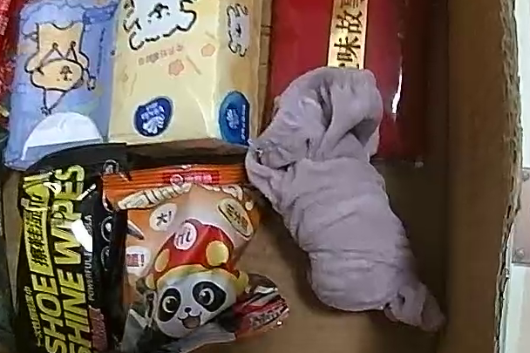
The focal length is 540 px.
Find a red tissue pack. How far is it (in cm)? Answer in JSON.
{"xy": [356, 39], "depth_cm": 23.9}
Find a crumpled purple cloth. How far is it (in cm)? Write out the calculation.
Location: (335, 205)
Endpoints: (298, 78), (363, 312)
Apparent span = √((363 − 298)² + (312 − 78)²) = 243 px
Physical span ≈ 9.7 cm
Distance from the camera = focal length × physical span ÷ apparent span = 540 × 9.7 ÷ 243 = 21.6 cm
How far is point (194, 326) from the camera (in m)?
0.209
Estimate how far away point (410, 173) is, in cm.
24.5
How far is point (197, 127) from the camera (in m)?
0.214
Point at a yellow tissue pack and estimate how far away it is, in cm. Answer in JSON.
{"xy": [191, 48], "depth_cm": 21.5}
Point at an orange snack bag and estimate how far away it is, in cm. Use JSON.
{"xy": [191, 266], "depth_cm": 20.8}
